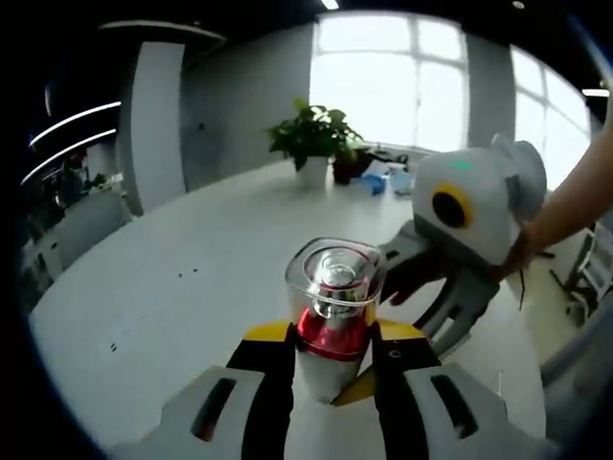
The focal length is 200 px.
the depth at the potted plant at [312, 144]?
The estimated depth of the potted plant at [312, 144] from the camera is 70.1 centimetres.
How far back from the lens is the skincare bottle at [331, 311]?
The skincare bottle at [331, 311] has a depth from the camera of 8.1 centimetres.
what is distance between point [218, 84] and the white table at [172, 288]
Straight-line distance, point [218, 84] to the white table at [172, 288]: 295.3 centimetres.
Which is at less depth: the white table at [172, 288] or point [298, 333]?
Between the white table at [172, 288] and point [298, 333], the one closer to the camera is point [298, 333].
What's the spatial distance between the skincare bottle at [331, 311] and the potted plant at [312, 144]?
The Euclidean distance from the skincare bottle at [331, 311] to the potted plant at [312, 144] measures 72.5 centimetres.
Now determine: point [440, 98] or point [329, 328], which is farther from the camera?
Between point [440, 98] and point [329, 328], the more distant from the lens is point [440, 98].
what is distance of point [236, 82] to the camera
In camera coordinates, point [236, 82] has a depth of 186.3 centimetres.
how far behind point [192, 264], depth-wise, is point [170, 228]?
The depth of point [170, 228] exceeds that of point [192, 264] by 13.3 centimetres.
